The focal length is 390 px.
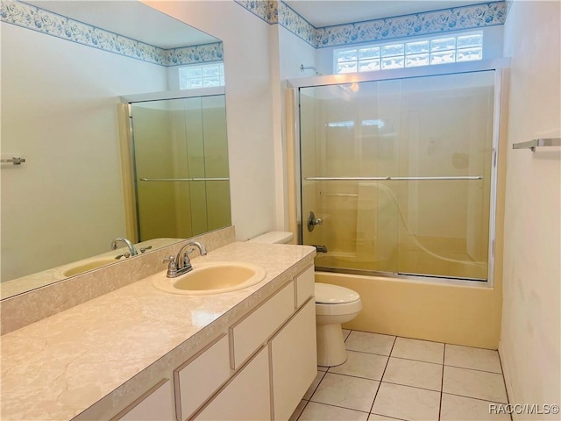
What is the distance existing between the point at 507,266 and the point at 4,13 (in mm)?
2628

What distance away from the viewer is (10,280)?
121 cm

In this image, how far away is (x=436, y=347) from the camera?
8.79 feet

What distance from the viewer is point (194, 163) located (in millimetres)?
2152

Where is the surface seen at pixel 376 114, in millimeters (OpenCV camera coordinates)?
(811, -811, 3330)

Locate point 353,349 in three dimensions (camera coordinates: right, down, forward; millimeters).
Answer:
(499, 947, 2688)

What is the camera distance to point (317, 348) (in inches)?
98.0

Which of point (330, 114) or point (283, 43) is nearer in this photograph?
point (283, 43)

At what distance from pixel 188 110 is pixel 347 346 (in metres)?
1.87

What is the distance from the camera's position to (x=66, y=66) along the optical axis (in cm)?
140

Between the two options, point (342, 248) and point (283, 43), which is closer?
point (283, 43)

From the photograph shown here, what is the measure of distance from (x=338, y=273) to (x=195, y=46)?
1.91 meters

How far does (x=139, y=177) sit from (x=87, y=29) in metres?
0.61

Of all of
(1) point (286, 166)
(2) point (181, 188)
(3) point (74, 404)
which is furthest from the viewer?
(1) point (286, 166)

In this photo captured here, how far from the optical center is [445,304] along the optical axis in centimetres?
272

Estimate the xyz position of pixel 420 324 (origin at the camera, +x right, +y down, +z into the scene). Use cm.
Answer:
(99, 81, 279)

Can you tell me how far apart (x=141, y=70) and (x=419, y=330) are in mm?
2418

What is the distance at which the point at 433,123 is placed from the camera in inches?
129

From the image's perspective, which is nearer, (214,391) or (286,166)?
(214,391)

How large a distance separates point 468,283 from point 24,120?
2664 millimetres

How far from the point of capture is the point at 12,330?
117 cm

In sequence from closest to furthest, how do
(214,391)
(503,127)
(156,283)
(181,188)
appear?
(214,391) < (156,283) < (181,188) < (503,127)

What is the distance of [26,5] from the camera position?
4.10 feet
